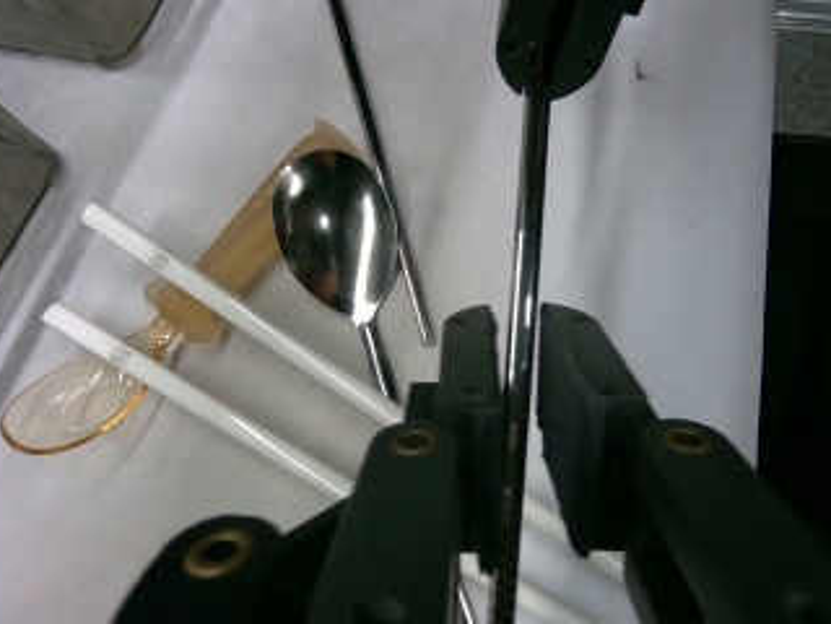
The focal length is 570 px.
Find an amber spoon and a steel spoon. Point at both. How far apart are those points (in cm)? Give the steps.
Amber spoon: pixel (86, 401), depth ~ 17.1 cm
Steel spoon: pixel (338, 235), depth ~ 16.5 cm
Offset in the image plane ~ 9.3 cm
Depth offset = 17.1 - 16.5 = 0.6 cm
Distance = sqrt(offset in the image plane**2 + depth offset**2) = sqrt(9.3**2 + 0.6**2) = 9.3 cm
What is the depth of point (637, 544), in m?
0.069
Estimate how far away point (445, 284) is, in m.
0.176
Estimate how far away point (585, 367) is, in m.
0.082
